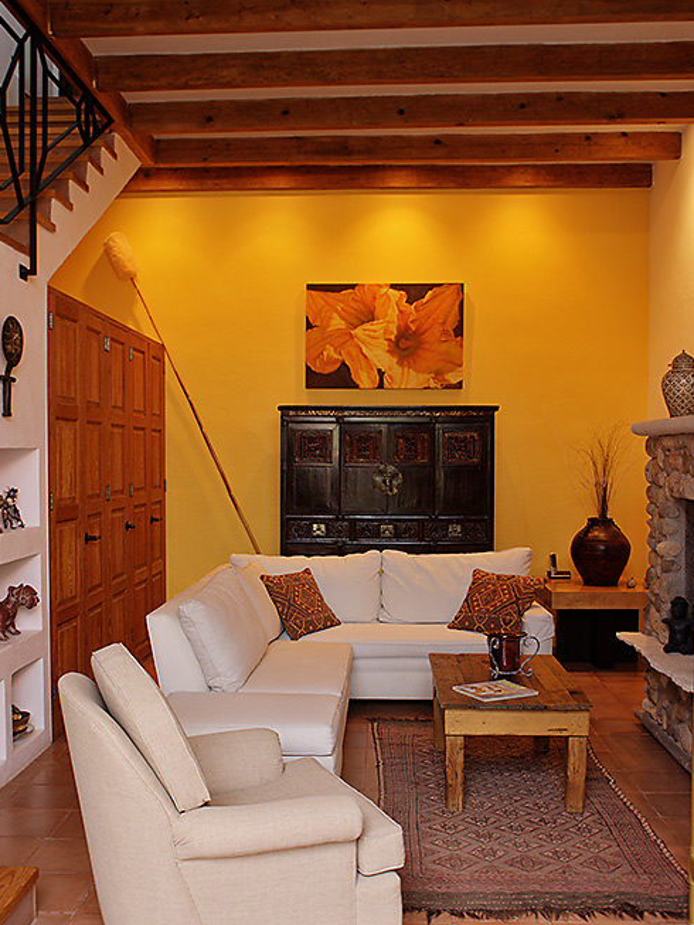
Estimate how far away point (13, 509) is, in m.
4.97
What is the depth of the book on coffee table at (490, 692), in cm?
432.4
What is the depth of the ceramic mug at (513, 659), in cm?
459.4
